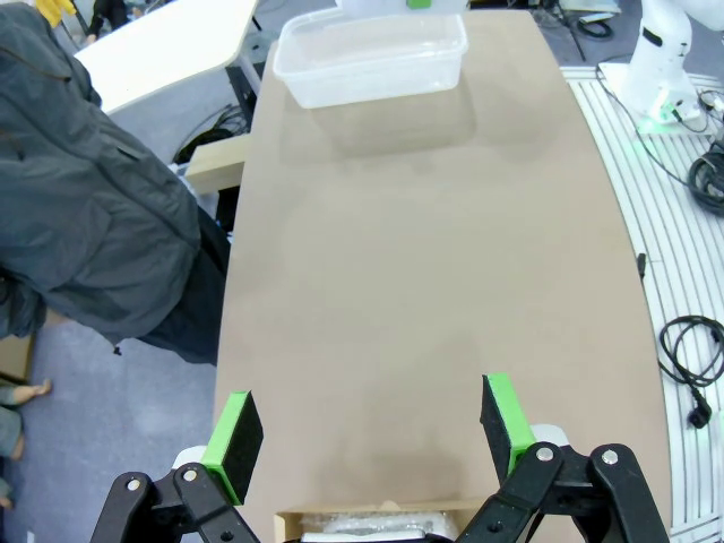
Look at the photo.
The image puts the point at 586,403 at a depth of 43.7 cm.
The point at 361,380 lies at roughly 50.5 cm from the camera.
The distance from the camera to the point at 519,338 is 48.7 cm.
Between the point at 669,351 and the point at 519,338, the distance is 31.7 cm.
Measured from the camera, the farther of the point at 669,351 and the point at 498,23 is the point at 498,23.
